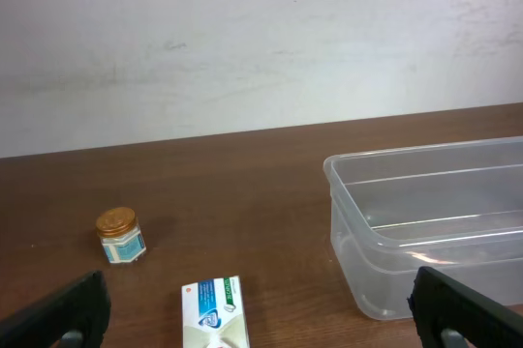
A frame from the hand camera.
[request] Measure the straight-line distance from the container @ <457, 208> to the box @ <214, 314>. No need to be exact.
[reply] ~28cm
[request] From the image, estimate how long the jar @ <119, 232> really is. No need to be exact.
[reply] ~6cm
